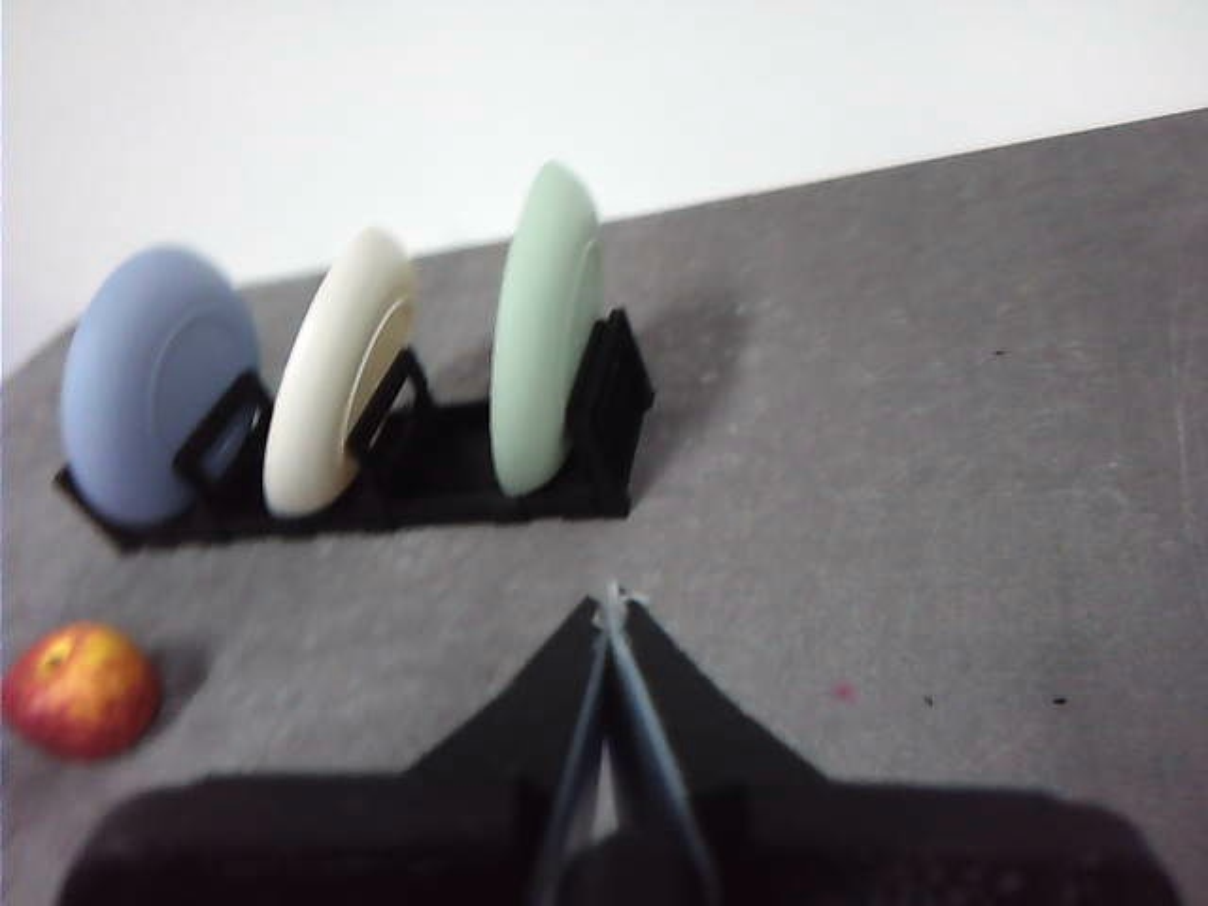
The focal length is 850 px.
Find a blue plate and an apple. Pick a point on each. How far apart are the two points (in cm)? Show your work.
Blue plate: at (165, 335), depth ~ 53.0 cm
Apple: at (82, 693), depth ~ 45.2 cm
Offset across the image ~ 20.0 cm
Depth offset = 53.0 - 45.2 = 7.8 cm
Total distance = sqrt(offset across the image**2 + depth offset**2) = sqrt(20.0**2 + 7.8**2) = 21.5 cm
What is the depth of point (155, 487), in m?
0.556
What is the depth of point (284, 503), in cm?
49.9
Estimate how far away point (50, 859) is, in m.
0.443
